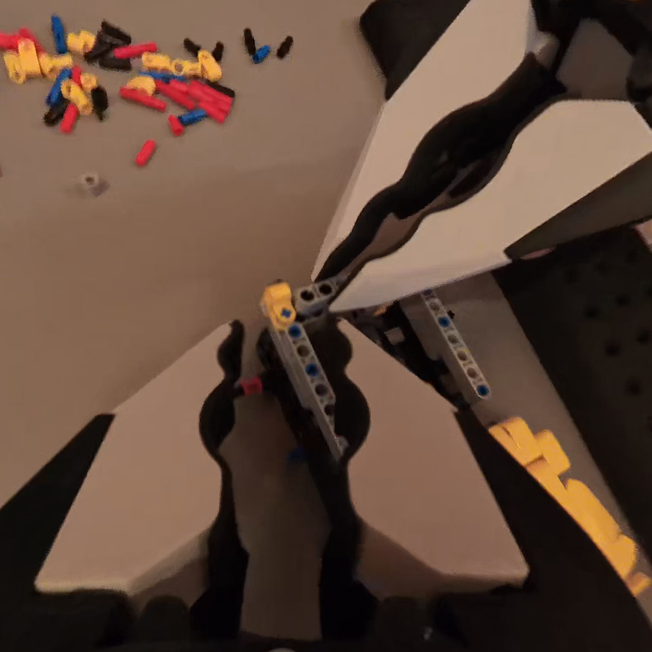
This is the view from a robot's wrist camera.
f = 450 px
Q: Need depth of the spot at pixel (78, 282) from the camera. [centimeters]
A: 19.2cm
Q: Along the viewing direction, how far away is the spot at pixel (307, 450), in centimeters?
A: 18.4cm
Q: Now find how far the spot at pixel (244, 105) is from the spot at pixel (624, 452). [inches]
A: 10.7in
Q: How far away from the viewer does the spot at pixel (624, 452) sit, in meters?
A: 0.228m
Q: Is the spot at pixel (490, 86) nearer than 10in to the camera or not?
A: yes
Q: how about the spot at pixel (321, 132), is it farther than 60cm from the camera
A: no
